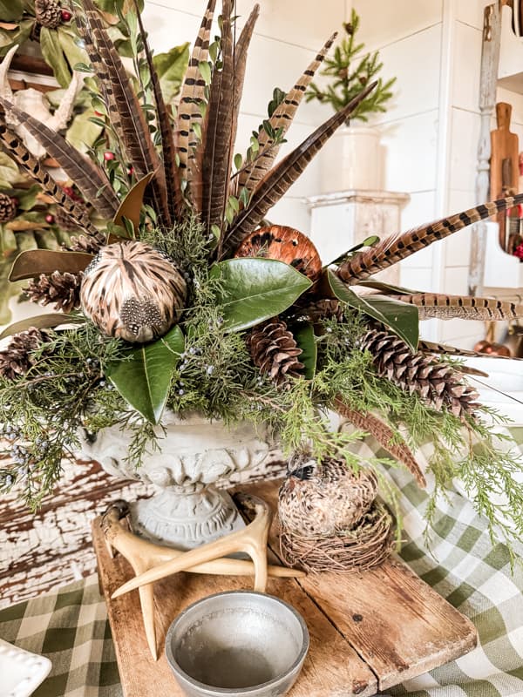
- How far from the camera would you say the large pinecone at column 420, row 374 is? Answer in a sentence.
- From where the picture was taken, the large pinecone at column 420, row 374 is about 59.6 centimeters away.
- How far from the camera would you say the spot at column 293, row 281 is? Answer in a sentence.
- From where the picture was taken, the spot at column 293, row 281 is about 58.6 centimeters away.
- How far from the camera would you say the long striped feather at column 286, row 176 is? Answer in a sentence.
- From where the picture was taken, the long striped feather at column 286, row 176 is about 68.8 centimeters away.
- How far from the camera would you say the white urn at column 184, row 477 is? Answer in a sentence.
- From where the picture was taken, the white urn at column 184, row 477 is about 70.2 centimeters away.
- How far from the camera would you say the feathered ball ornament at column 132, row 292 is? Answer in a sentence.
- From where the picture was taken, the feathered ball ornament at column 132, row 292 is about 59.4 centimeters away.
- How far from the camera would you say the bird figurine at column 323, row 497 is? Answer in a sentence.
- From where the picture was taken, the bird figurine at column 323, row 497 is about 72.7 centimeters away.
